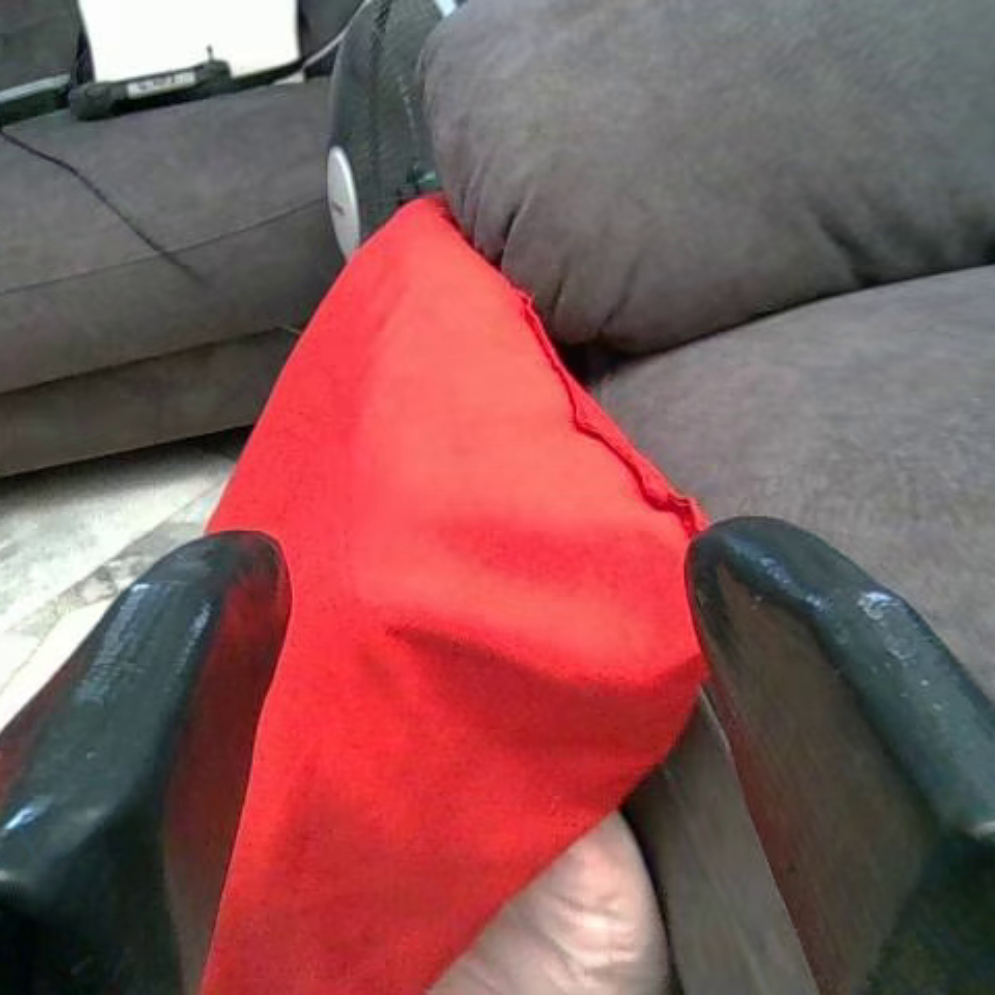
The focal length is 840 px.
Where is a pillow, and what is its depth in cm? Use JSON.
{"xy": [440, 562], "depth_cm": 26.0}
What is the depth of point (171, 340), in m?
0.977
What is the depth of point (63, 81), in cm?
109.5
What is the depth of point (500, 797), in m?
0.268
